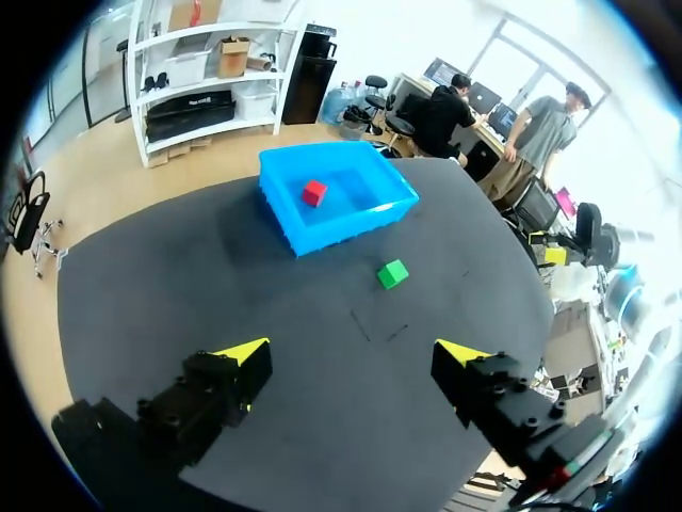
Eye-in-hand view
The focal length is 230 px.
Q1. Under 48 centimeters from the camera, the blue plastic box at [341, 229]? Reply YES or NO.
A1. YES

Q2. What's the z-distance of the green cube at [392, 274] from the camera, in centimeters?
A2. 31.9

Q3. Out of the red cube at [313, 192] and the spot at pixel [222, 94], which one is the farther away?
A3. spot at pixel [222, 94]

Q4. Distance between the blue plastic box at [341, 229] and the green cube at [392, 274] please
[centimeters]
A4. 9.7

